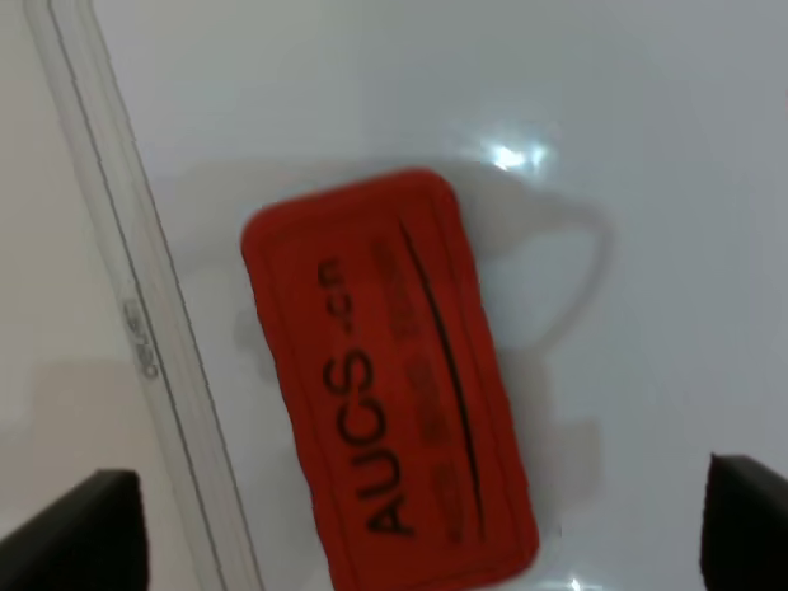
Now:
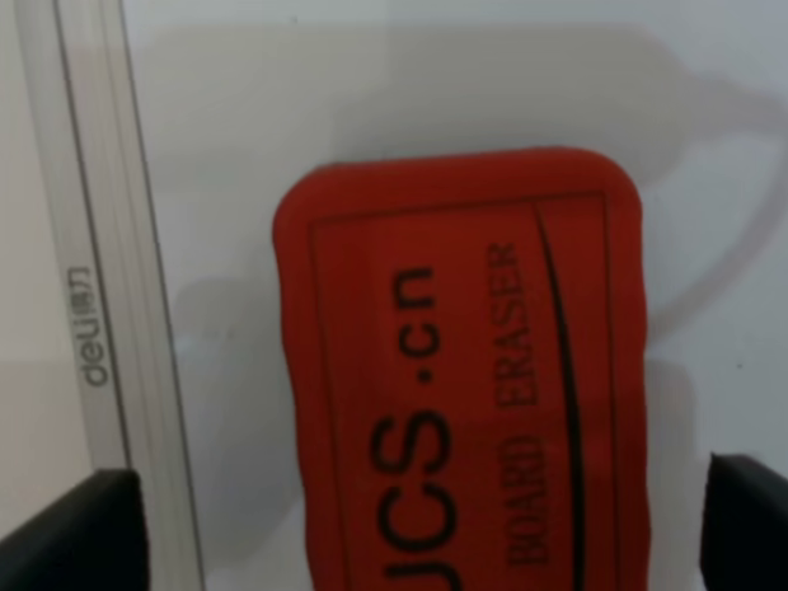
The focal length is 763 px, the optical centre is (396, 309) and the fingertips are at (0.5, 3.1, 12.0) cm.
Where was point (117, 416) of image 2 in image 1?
[168, 398]
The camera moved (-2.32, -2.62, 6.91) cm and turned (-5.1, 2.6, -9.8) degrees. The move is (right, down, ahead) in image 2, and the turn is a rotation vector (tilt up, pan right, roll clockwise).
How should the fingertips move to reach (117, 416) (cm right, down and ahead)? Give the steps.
Match in image 1: (168, 398)
Lens distortion: small
Without the rotation = (168, 398) rotated by (5.1, -2.6, 9.8) degrees = (125, 287)
Disparity in y = 287 − 416 = -129 px
Pixels from centre = 287 − 309 = -22 px
Depth = (focal length × move down − pixels from centre × move ahead) / disparity = (763 × (-2.62) − (-22) × 6.91) / (-129) = (-1999.06 − (-152.02)) / (-129) = -1847.04 / (-129) = 14.3 cm
Right of the camera = (x − centre x) × depth / focal length = (117 − 396) × 14.3 / 763 = -5.2 cm
Down from the camera = (y − centre y) × depth / focal length = (416 − 309) × 14.3 / 763 = 2.0 cm
Offset = (right, down, depth) − fingertips = (-5.2, 2.0, 14.3) − (0.5, 3.1, 12.0) = (-5.7, -1.1, 2.3) cm
Between the fingers? no
